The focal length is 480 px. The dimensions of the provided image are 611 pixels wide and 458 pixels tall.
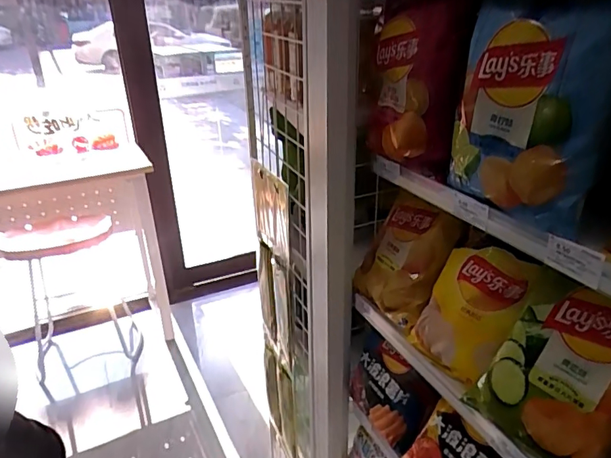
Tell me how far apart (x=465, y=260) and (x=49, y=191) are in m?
2.094

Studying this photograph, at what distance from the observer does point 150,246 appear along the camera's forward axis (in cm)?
250.3

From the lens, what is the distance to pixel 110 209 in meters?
2.304

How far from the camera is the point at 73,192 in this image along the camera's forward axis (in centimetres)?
221.4

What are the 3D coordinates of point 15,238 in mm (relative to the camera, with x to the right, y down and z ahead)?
(-1190, 39, 2072)

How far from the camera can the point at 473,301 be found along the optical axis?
55.4cm

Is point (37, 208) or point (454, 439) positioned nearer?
point (454, 439)

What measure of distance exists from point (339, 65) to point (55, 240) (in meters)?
1.907

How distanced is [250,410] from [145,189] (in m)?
1.045

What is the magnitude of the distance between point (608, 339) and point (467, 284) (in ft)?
0.520

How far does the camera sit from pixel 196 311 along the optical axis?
2678 millimetres

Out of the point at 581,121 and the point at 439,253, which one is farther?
the point at 439,253

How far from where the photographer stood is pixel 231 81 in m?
2.467

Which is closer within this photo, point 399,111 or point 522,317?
point 522,317

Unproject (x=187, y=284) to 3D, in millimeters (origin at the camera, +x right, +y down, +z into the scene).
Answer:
(-673, 317, 2838)

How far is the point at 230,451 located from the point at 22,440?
63.45 inches

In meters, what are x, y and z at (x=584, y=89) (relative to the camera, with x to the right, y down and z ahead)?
(0.216, -0.109, 0.358)

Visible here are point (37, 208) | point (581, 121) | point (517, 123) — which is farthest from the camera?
point (37, 208)

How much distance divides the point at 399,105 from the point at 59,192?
2.002 m

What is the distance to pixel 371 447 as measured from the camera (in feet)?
2.763

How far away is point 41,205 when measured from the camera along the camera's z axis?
86.45 inches

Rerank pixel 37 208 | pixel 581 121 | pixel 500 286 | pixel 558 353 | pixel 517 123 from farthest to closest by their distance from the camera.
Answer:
pixel 37 208
pixel 500 286
pixel 558 353
pixel 517 123
pixel 581 121

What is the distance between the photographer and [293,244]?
857mm
